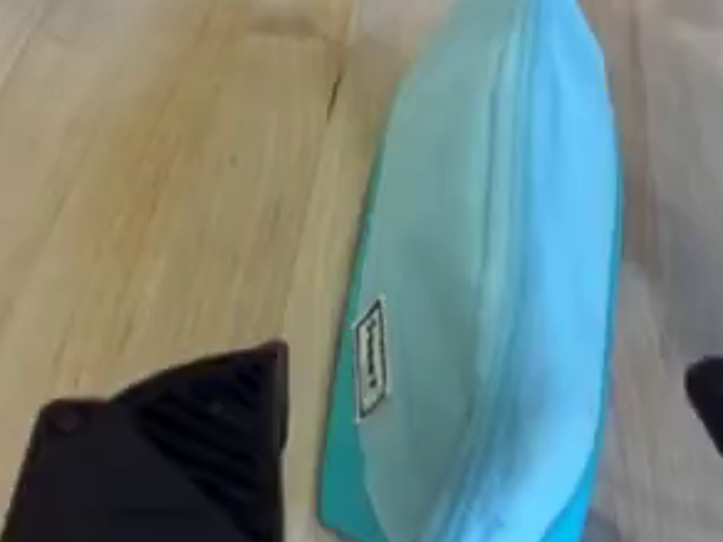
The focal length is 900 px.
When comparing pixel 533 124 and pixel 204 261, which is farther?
pixel 204 261

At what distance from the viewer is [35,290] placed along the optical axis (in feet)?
1.027

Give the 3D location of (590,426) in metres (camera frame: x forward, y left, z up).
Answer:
(0.255, -0.063, -0.043)

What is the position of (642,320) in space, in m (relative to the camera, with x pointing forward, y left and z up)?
(0.333, -0.101, -0.018)

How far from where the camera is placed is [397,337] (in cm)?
23.3

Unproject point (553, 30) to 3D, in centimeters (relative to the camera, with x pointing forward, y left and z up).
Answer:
(29.0, -6.0, 7.5)

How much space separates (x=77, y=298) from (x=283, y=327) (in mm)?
74

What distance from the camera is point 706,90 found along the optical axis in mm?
416

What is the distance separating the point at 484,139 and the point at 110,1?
24.2 cm

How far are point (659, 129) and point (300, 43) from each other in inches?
6.33

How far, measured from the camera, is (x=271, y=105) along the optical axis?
383mm

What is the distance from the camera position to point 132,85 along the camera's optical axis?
382 millimetres

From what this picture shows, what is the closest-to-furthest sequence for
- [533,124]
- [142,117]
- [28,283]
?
[533,124] < [28,283] < [142,117]

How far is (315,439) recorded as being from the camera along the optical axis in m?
0.290

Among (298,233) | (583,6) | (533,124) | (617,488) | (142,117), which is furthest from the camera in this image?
(583,6)

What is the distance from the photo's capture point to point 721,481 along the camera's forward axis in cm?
29.7

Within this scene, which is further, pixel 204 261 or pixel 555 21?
pixel 204 261

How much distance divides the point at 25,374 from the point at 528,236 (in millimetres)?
172

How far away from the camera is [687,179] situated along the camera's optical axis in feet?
1.249

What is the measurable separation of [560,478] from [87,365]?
0.514ft

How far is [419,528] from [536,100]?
123 millimetres

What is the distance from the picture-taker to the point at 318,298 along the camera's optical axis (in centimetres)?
32.4

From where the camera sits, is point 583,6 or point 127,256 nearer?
point 127,256
